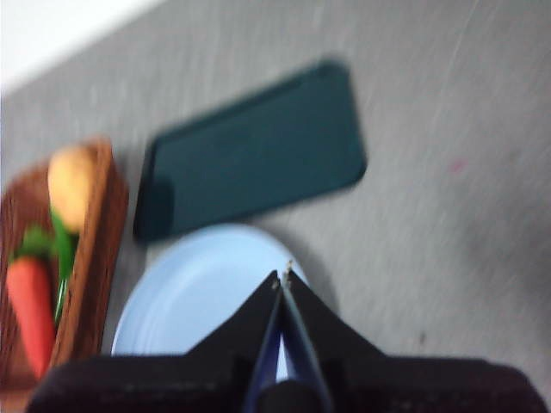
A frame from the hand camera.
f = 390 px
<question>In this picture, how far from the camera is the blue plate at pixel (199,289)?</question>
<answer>Approx. 0.367 metres</answer>
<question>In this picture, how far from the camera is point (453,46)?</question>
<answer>Approx. 0.344 metres</answer>
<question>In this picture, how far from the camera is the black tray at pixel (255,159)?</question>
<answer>Approx. 0.394 metres</answer>
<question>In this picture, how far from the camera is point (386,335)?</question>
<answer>Approx. 0.269 metres</answer>
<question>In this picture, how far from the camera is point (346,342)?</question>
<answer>Approx. 0.084 metres</answer>
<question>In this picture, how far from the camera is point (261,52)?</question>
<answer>Approx. 0.474 metres</answer>
